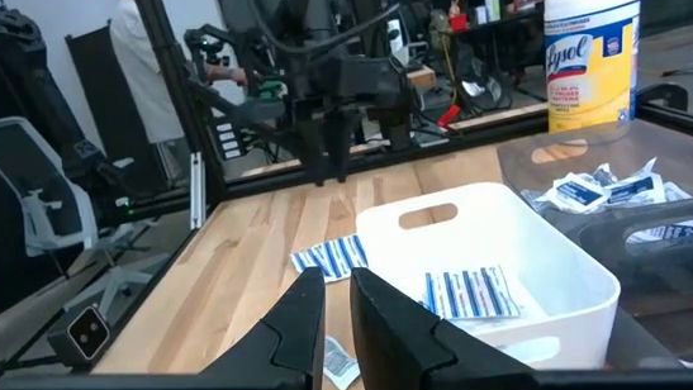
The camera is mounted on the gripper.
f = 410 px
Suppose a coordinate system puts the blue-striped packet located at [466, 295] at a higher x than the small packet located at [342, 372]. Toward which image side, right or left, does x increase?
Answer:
right
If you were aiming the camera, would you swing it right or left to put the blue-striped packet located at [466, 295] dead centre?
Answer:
right
